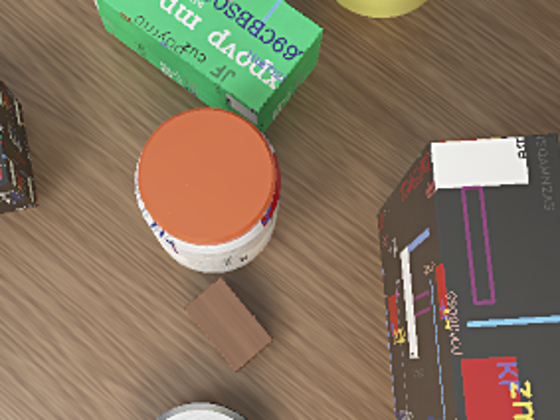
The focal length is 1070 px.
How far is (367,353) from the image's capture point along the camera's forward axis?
67.5 centimetres

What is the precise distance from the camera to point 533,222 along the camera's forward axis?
1.581ft

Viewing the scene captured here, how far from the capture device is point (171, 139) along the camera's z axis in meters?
0.567

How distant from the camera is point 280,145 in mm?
695

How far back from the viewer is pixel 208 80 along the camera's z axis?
2.072 feet

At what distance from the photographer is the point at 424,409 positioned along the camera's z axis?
0.554 meters

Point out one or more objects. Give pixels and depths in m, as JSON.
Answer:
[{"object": "box", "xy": [206, 22], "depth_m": 0.631}]
